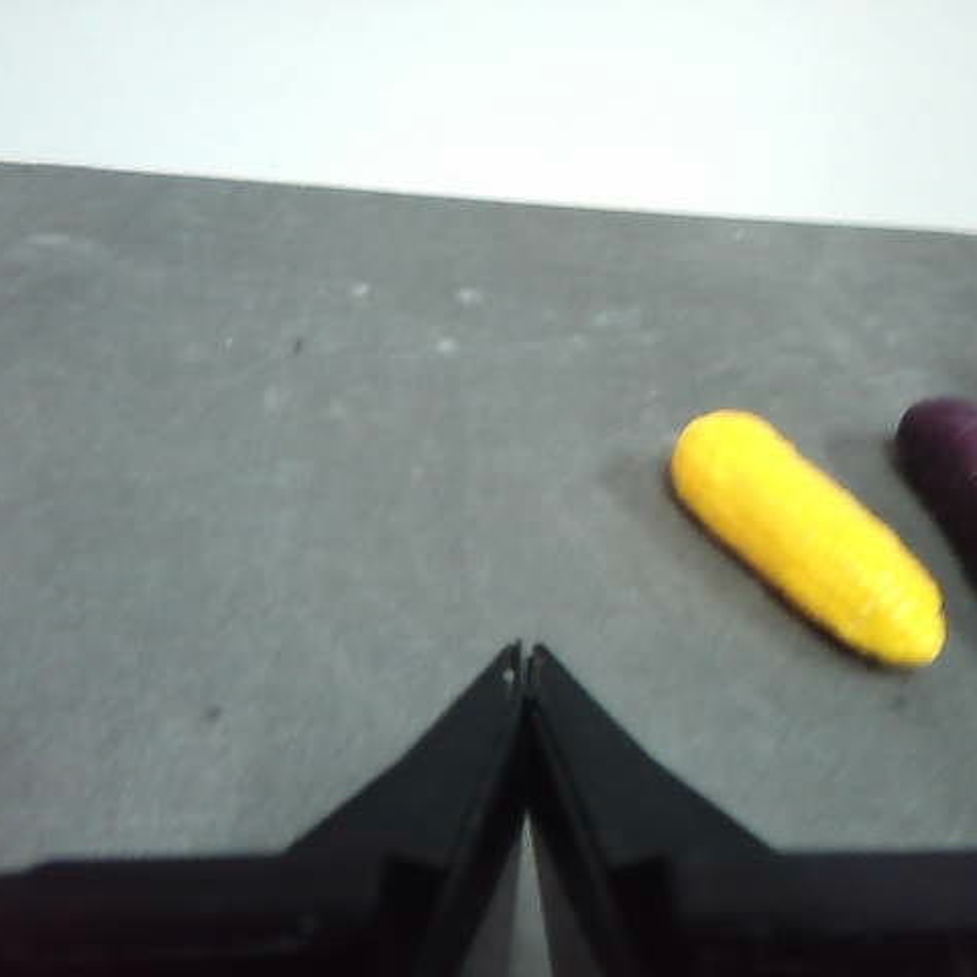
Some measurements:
### how long the yellow corn chunk at <764, 499> in real life
131 mm

### Tell me how far into the scene the purple vegetable at <963, 463> sits, measured from the camera.
389 mm

### From the camera, how far is the yellow corn chunk at <764, 499>?
344 mm

